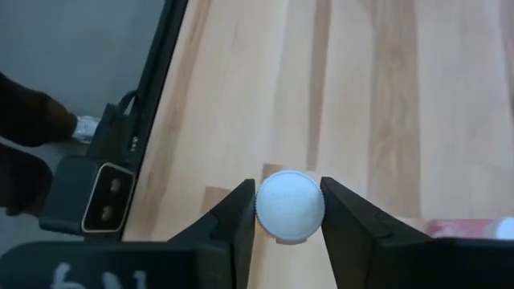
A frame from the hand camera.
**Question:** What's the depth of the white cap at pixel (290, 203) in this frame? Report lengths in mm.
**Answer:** The white cap at pixel (290, 203) lies at roughly 96 millimeters from the camera.

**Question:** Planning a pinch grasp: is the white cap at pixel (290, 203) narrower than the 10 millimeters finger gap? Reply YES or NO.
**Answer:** NO

